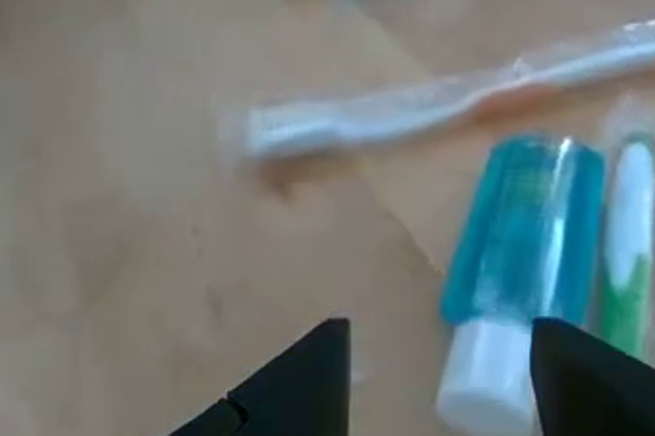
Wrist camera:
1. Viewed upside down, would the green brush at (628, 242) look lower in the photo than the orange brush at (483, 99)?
no
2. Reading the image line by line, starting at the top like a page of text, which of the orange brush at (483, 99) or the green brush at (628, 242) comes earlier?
the orange brush
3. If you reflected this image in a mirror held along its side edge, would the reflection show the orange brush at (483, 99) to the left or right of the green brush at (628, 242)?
right
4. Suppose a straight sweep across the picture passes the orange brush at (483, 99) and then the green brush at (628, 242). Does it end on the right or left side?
right
